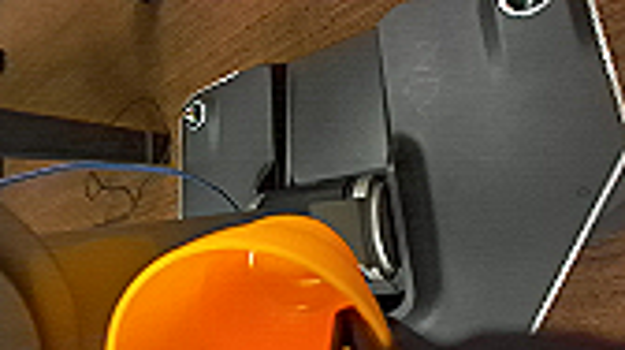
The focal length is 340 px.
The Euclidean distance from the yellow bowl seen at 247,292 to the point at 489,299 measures twelve inches.
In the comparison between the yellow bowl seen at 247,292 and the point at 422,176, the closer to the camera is the yellow bowl seen at 247,292.
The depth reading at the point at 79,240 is six inches.
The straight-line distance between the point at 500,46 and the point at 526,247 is nine inches.
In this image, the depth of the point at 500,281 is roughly fourteen inches.
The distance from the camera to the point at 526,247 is fourteen inches.
